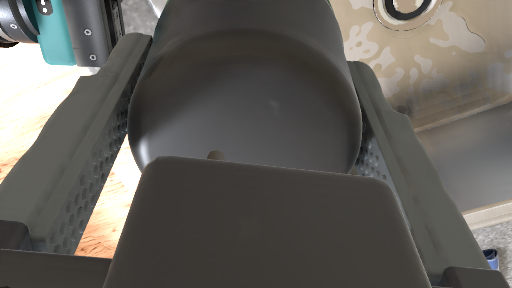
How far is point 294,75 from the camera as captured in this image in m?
0.104

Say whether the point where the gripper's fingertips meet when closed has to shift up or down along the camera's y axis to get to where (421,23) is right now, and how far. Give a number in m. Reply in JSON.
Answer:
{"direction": "up", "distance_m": 0.132}

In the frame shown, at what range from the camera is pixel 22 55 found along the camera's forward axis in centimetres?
138.1

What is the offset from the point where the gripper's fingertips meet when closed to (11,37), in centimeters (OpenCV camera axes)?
(-13.3, -2.9, 6.8)

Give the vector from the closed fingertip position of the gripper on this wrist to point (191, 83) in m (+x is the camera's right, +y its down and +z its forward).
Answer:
(-0.013, 0.015, -0.060)

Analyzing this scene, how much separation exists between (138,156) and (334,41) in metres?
0.068

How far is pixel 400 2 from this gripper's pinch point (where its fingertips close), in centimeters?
45.2

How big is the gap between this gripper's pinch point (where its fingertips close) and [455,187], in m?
0.497

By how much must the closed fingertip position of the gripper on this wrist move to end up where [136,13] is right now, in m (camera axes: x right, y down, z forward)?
(-0.106, -0.089, 0.218)

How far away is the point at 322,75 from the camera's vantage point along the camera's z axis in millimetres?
106

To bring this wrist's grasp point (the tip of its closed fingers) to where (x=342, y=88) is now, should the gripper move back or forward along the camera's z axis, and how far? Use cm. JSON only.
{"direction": "back", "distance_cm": 5.6}

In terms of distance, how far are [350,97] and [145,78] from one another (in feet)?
0.178

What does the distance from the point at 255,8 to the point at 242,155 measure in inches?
1.60

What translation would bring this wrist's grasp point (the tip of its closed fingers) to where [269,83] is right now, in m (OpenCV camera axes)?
(0.007, 0.015, -0.060)

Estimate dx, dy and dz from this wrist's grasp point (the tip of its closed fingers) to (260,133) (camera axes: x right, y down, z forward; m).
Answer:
(0.005, 0.028, -0.052)

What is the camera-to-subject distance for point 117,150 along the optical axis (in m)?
0.124

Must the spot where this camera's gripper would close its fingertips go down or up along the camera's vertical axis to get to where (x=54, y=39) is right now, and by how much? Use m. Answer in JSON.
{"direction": "up", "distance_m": 0.028}

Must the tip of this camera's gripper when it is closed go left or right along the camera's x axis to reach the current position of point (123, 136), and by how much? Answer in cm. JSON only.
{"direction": "left", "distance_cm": 3.8}

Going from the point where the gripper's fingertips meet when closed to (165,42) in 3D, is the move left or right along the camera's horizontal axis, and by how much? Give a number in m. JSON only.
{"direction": "left", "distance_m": 0.021}

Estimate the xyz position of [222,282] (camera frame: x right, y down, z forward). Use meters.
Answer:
(-0.003, 0.012, 0.037)
